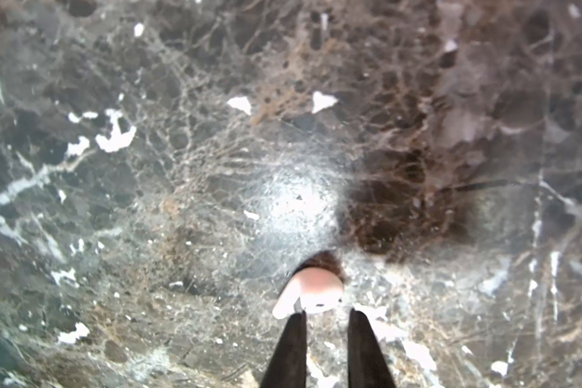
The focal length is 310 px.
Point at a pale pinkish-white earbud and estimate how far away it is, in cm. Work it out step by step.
Pixel: (314, 286)
Opposite edges: (303, 269), (310, 313)
Apparent span = sqrt((310 - 303)^2 + (313 - 269)^2) = 45 px
Real span ≈ 1.8 cm
Depth = focal length * real span / apparent span = 310 * 1.8 / 45 = 12.4 cm
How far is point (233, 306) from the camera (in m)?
0.138
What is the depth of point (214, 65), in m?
0.101
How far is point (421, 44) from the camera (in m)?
0.084
